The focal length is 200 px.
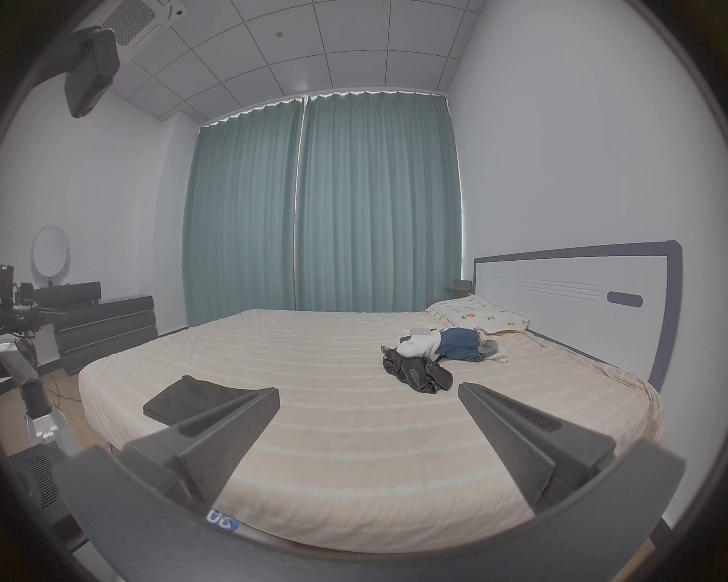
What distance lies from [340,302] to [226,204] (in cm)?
175.9

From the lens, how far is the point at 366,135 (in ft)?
5.742

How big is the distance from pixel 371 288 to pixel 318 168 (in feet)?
4.449

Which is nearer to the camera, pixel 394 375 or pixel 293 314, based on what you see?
pixel 394 375

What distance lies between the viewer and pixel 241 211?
73.83 inches

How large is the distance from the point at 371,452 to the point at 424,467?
102 mm

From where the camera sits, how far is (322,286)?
6.379ft

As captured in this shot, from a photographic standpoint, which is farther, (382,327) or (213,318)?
(213,318)

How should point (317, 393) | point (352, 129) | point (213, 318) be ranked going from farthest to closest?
point (213, 318) > point (352, 129) > point (317, 393)

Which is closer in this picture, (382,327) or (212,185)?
(382,327)

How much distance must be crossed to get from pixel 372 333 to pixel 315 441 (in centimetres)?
74.1

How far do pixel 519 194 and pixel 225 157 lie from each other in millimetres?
2996

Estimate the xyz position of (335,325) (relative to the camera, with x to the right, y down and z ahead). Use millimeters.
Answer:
(-179, 217, 1246)

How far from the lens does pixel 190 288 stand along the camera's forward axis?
198.1 centimetres

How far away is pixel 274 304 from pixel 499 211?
86.05 inches

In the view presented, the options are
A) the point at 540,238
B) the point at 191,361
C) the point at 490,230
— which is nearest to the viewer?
the point at 191,361

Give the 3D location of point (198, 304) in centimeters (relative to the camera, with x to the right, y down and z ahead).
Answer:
(-205.5, 16.1, 199.8)

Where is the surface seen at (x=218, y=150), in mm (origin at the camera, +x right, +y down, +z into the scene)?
(-1840, -1785, 1801)

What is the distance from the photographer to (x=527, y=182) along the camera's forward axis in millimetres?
841

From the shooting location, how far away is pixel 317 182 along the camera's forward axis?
1.823 m

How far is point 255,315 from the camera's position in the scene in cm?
143.2

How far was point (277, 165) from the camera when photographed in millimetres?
1811

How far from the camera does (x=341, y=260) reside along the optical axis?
6.270 feet
